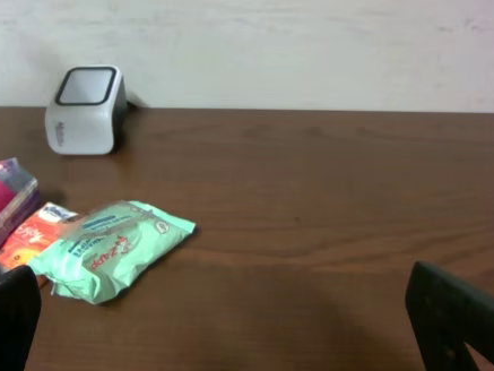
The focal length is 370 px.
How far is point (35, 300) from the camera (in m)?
0.091
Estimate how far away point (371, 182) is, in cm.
42.1
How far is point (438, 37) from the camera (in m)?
0.522
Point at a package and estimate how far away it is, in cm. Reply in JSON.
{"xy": [93, 262], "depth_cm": 28.1}
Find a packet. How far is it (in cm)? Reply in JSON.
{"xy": [35, 234], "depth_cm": 31.7}
